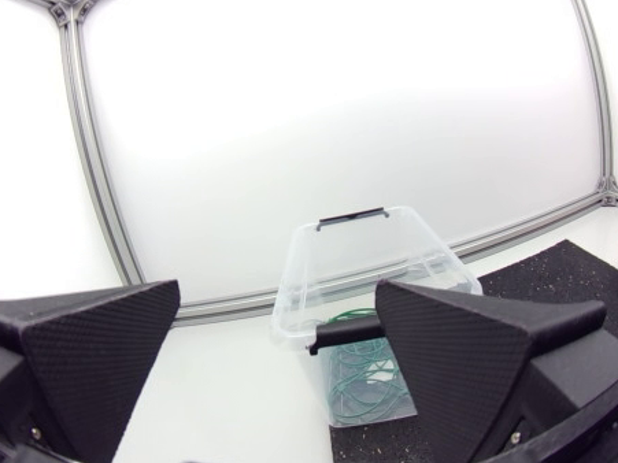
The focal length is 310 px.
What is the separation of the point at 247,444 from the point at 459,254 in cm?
54.1

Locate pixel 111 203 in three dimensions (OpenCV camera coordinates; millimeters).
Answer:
(-395, -51, 533)

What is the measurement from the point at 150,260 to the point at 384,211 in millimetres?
492

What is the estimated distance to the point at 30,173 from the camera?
34.5 cm

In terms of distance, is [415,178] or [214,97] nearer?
[214,97]

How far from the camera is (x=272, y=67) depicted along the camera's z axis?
513 mm

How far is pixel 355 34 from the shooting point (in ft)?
1.650

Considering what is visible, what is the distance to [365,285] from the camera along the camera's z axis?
62.1 cm

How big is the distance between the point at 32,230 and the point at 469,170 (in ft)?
2.731

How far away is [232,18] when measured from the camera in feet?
1.554

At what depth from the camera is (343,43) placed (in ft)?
1.664

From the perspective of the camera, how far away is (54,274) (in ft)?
1.233

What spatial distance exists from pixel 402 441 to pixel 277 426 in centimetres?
16.1

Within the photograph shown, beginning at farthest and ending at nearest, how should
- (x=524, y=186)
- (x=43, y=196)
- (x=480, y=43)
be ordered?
(x=524, y=186) → (x=480, y=43) → (x=43, y=196)

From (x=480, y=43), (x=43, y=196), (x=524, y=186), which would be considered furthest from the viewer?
(x=524, y=186)

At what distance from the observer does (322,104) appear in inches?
21.37

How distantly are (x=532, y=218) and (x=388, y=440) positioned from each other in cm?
64.6

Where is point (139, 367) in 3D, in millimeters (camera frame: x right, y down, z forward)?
(-40, 34, 63)

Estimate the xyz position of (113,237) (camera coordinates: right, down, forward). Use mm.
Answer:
(-402, 19, 550)

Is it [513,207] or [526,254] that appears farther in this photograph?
[513,207]

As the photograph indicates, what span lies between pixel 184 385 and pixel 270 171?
0.417m

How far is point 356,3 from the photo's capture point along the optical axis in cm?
48.1

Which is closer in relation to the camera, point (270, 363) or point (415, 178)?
point (270, 363)
